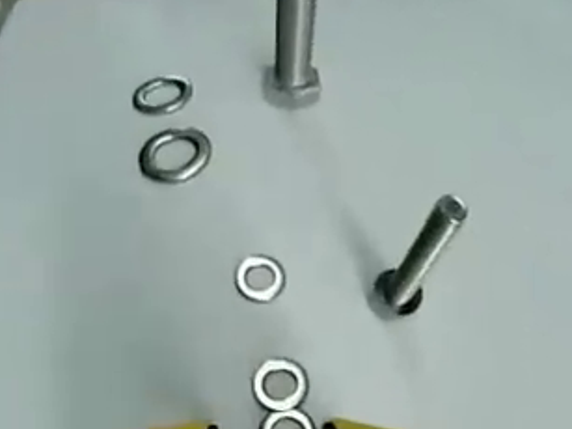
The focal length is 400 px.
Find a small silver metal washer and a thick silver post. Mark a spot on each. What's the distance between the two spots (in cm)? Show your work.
Small silver metal washer: pixel (258, 262), depth ≈ 15.6 cm
Thick silver post: pixel (399, 288), depth ≈ 13.0 cm
Offset in the image plane ≈ 5.0 cm
Depth offset = 15.6 − 13.0 = 2.6 cm
Distance = √(offset in the image plane² + depth offset²) = √(5.0² + 2.6²) = 5.6 cm
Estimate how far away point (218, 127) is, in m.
0.197
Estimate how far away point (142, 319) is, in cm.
14.5
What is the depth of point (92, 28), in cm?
27.5
